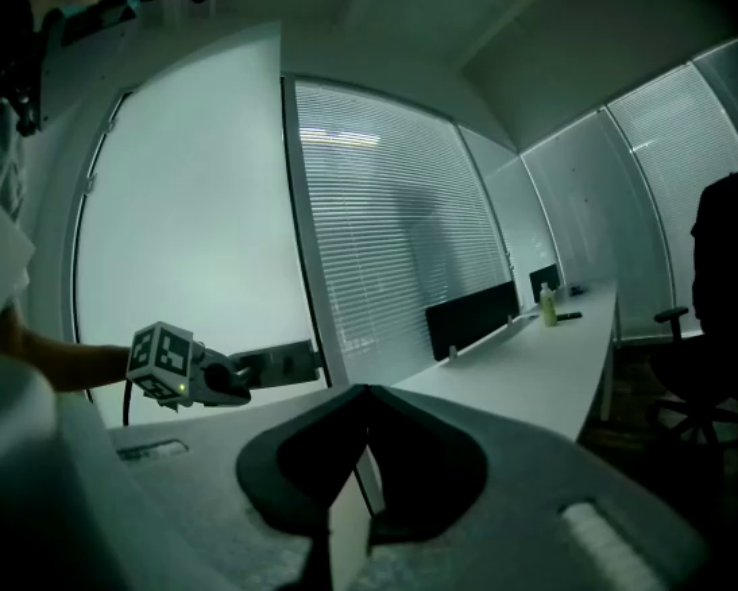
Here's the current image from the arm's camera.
Q1. Tell me whether the point at column 235, row 192 is closer to the camera than the point at column 402, row 130.
A1. Yep.

Q2. Tell me whether the point at column 275, row 363 is closer to the camera than the point at column 424, row 96.
A2. Yep.

Q3. Tell me whether the point at column 328, row 223 is closer to the camera than the point at column 509, row 203.
A3. Yep.

Q4. What's the depth to the point at column 443, row 172?
A4. 107.4 cm.

